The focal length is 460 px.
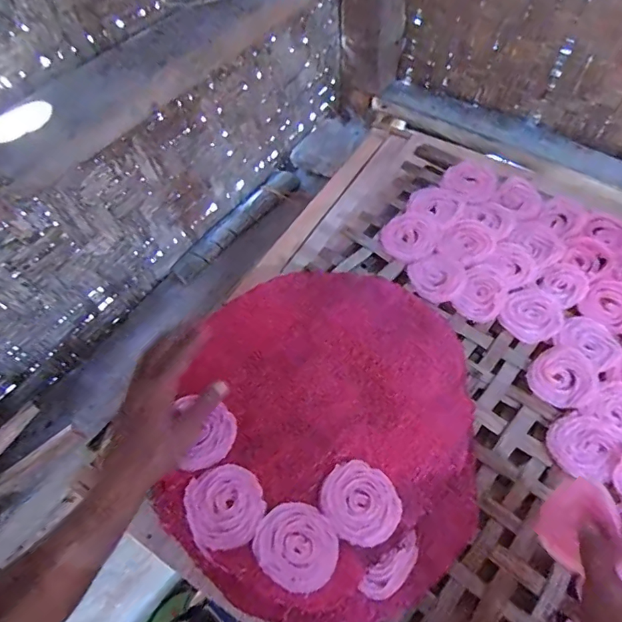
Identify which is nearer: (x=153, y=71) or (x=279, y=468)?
(x=279, y=468)

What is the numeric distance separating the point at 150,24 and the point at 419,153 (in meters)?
0.406

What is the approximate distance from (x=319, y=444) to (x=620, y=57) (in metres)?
0.770

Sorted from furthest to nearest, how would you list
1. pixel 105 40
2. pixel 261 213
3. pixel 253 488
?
pixel 261 213 → pixel 105 40 → pixel 253 488

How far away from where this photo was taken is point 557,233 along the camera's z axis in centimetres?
61.4

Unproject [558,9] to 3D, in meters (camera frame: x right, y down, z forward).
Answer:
(0.392, -0.479, 0.723)

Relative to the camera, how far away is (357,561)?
0.417 meters

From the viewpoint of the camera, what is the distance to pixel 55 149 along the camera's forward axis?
44.8 cm

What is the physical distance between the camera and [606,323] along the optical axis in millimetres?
550

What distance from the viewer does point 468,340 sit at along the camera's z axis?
0.549 metres

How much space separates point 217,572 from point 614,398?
0.453 m

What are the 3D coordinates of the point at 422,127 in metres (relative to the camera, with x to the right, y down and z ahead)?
(0.224, -0.369, 0.919)

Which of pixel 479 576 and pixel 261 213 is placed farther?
pixel 261 213

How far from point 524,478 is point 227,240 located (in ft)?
1.923

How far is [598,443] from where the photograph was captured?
481 mm

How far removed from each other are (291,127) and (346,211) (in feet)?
0.910

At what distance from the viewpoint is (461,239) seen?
2.013 ft

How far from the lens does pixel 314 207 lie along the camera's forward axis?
2.310 ft

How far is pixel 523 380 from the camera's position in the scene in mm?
527

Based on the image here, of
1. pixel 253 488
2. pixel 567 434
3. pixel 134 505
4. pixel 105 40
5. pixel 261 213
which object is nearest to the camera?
pixel 134 505

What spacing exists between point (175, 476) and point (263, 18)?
586mm

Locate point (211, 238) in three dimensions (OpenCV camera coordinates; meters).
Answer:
(-0.175, -0.128, 0.803)

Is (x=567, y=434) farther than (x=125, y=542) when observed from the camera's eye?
No
